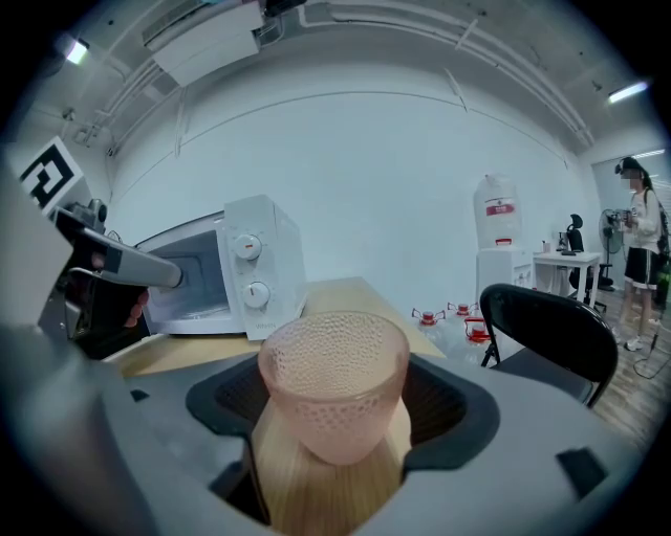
Q: I want to know how far the point at [305, 218] is from the camera. [cm] Just the number.
A: 90.2
Q: Where along the depth axis is the point at [319, 275], counting from the camera in cm? Just the number.
A: 94.0
Q: From where this photo was taken, how far away is the point at [216, 159] in cm? Just the number.
A: 85.6
